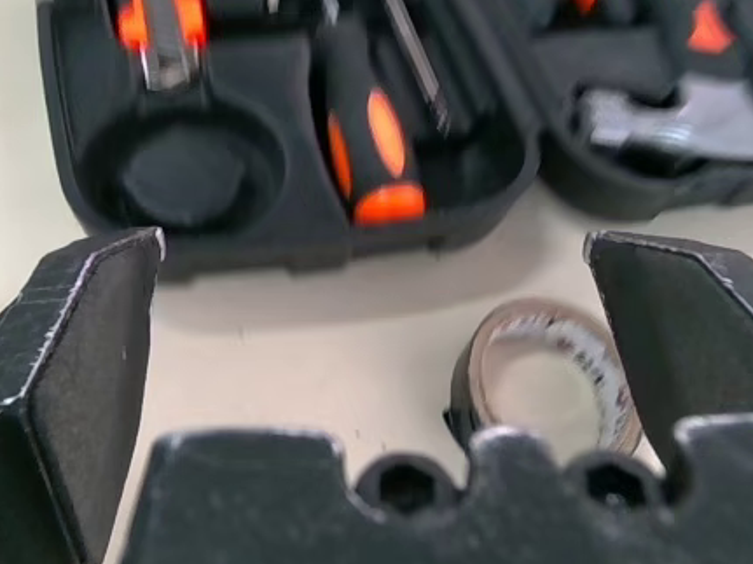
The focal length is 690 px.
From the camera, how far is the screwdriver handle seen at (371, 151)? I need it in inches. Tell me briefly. The z-distance from the camera to the screwdriver handle seen at (371, 151) is 8.2 inches.
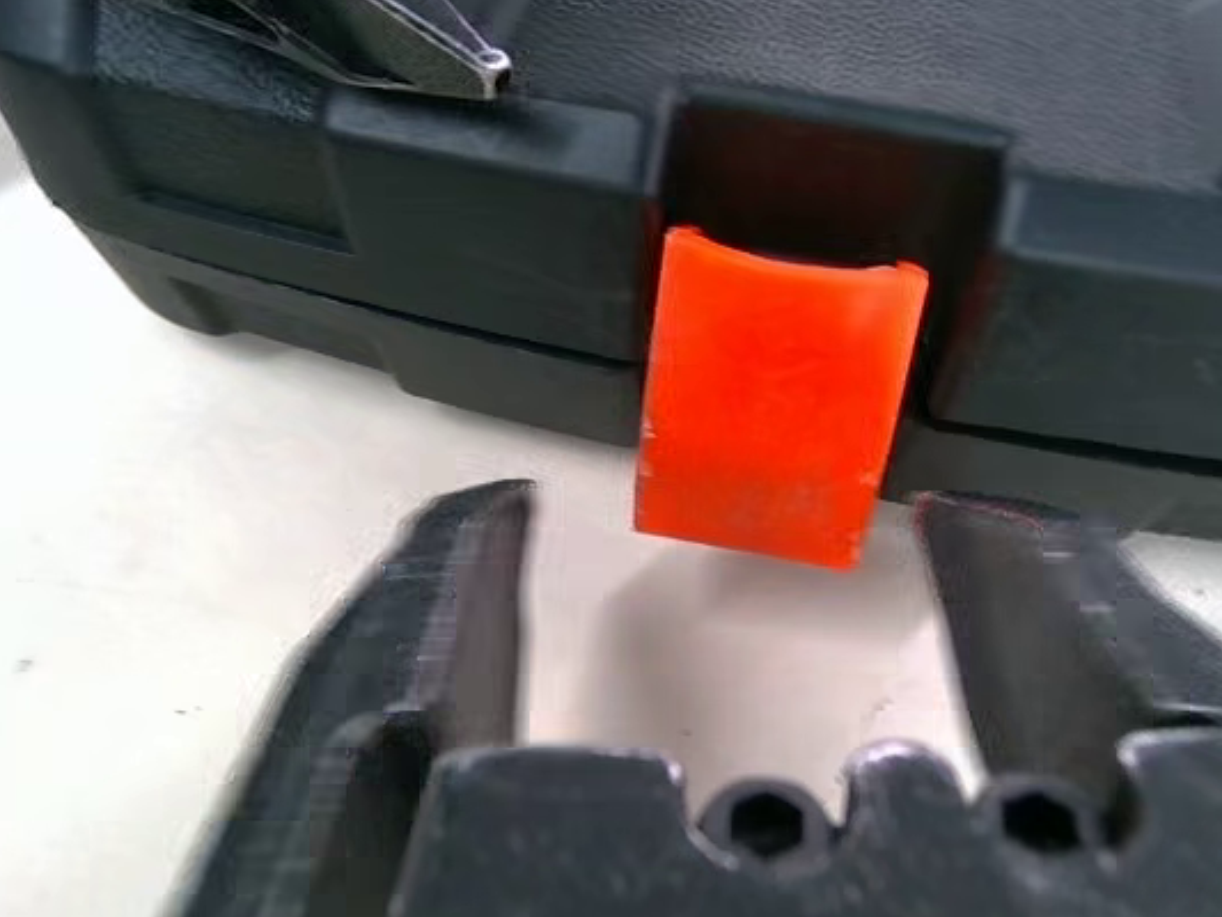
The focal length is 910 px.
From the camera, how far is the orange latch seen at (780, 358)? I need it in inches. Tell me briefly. The z-distance from the camera to the orange latch seen at (780, 358) is 3.8 inches.
